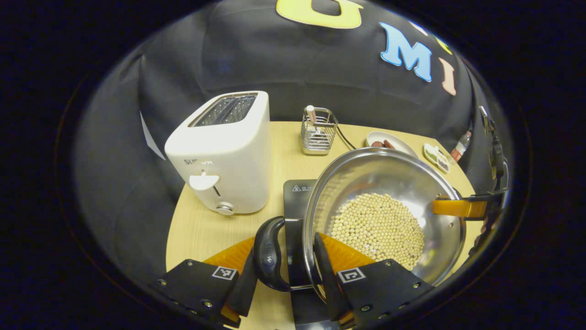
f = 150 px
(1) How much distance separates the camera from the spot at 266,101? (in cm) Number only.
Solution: 23.5
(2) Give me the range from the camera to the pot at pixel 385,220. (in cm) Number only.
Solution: 18.9
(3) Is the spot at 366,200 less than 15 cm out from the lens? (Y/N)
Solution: N
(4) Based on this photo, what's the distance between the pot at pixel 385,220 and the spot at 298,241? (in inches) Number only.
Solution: 5.7
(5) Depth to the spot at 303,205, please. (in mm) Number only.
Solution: 215
